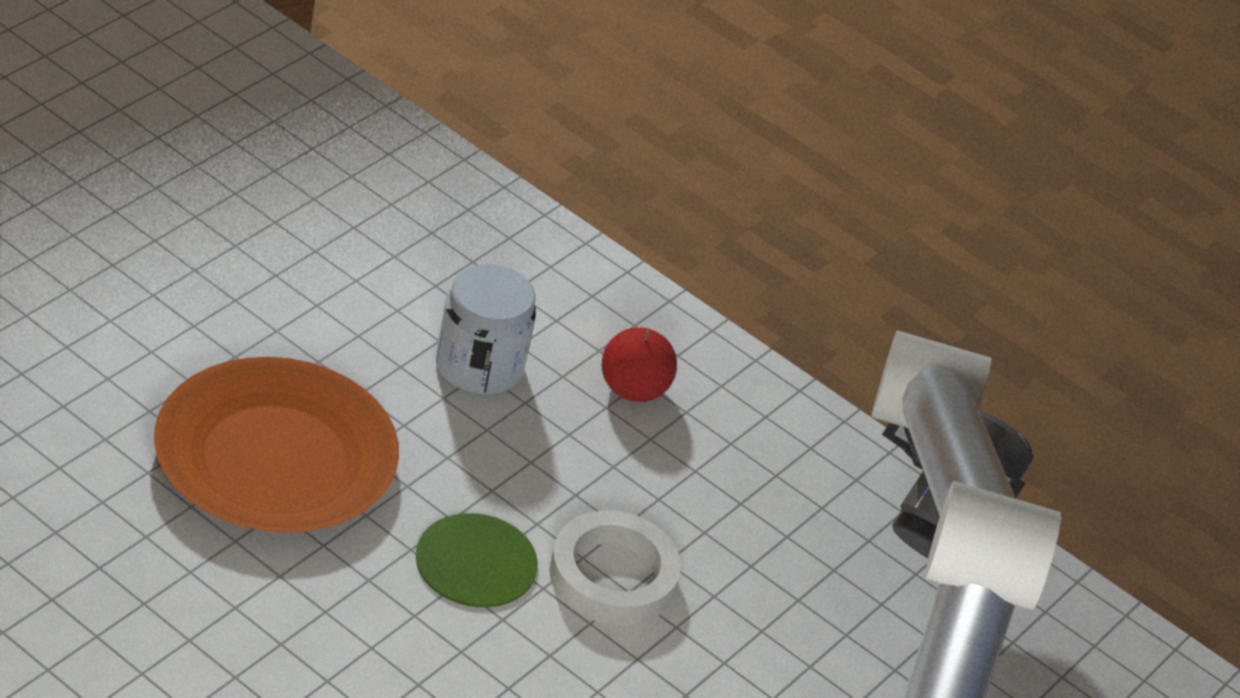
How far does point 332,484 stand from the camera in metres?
2.60

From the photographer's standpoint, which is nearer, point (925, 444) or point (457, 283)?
point (925, 444)

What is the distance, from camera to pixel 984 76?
14.468 feet

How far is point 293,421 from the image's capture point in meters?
2.64

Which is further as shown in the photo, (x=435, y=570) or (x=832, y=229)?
(x=832, y=229)

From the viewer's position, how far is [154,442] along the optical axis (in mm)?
2572

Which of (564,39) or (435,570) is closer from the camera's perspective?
(435,570)

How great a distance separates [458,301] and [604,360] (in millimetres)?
151

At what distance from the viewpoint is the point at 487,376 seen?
2692mm

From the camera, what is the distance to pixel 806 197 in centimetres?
413.5

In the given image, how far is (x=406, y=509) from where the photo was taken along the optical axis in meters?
2.60

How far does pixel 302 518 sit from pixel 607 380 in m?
0.33

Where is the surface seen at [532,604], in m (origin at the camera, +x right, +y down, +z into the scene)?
(-0.074, 0.216, 2.541)

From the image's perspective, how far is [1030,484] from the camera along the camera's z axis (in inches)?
149.48

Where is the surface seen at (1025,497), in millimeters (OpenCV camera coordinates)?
(509, 187, 3777)

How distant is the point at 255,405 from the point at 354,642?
0.28m

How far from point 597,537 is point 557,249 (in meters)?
0.38
